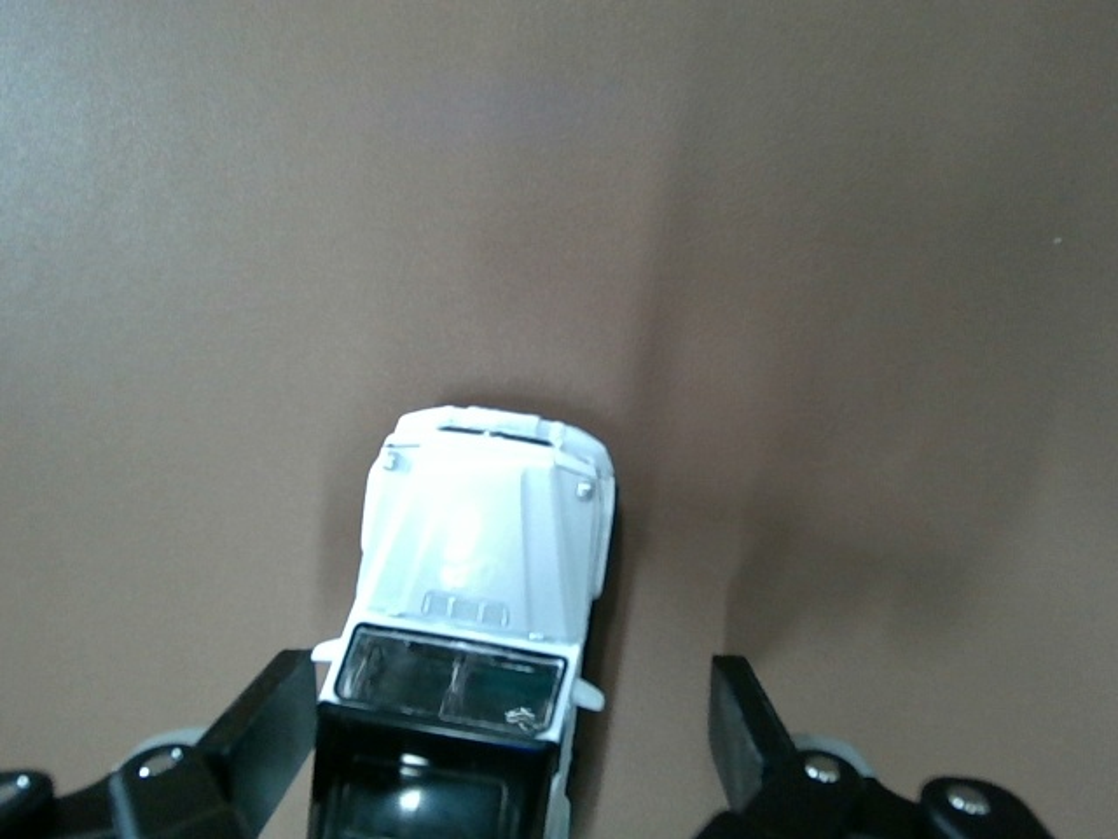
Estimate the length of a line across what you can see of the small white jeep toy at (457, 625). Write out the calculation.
Real span ≈ 4.8 cm
Edge pixels: (348, 620), (585, 633)
Span in pixels = √((585 - 348)² + (633 - 620)²) = 237 px
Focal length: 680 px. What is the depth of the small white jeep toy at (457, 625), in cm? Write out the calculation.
Distance from the camera = focal length · real span / span in pixels = 680 · 4.8 / 237 = 13.8 cm
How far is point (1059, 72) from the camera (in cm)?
14.5
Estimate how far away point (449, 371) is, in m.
0.167
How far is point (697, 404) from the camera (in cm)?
16.2
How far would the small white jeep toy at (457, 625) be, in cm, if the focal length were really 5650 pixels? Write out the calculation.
Distance from the camera = focal length · real span / span in pixels = 5650 · 4.8 / 237 = 114.4 cm
